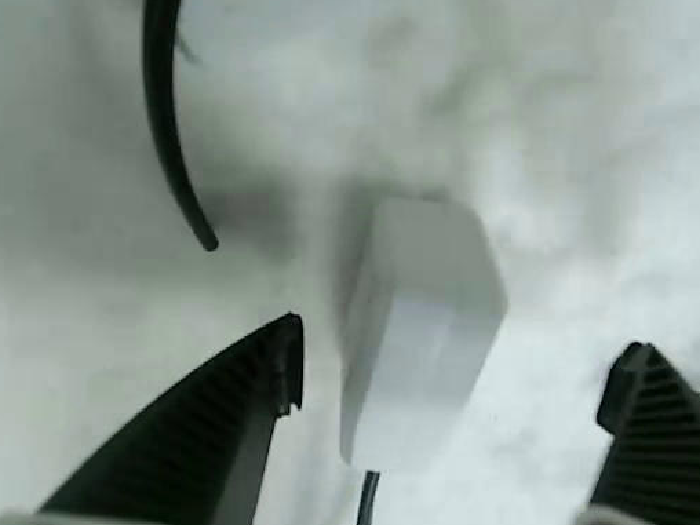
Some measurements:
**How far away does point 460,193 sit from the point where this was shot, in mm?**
136mm

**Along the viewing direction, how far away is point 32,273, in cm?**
14.7cm

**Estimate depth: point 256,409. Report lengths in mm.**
108mm

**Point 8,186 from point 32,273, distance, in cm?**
2.3cm

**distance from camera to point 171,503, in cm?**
8.5cm

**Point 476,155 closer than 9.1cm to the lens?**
no

